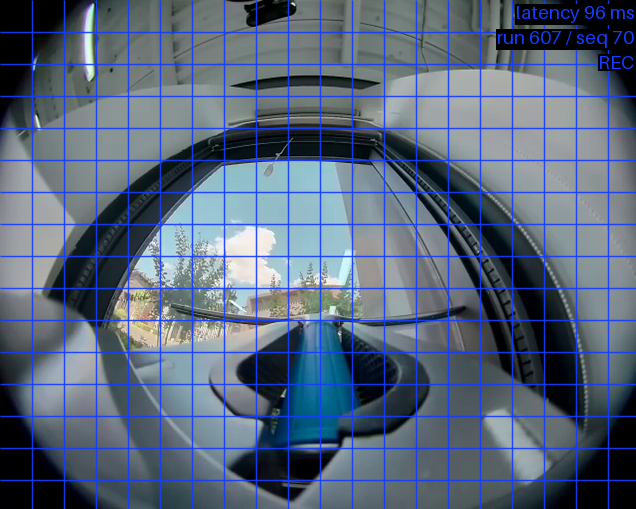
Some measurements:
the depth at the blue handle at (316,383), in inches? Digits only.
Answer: 2.3
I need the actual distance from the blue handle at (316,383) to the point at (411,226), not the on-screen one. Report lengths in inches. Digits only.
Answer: 13.2
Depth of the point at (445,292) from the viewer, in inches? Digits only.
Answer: 7.7
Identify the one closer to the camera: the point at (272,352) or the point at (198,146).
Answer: point at (272,352)
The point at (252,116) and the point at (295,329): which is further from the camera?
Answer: point at (252,116)
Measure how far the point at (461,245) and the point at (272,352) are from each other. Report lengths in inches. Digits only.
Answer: 10.4
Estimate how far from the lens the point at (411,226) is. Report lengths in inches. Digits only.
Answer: 11.8
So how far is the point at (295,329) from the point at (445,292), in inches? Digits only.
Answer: 9.4
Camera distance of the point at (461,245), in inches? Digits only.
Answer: 6.9
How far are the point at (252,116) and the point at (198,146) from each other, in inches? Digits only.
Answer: 26.5
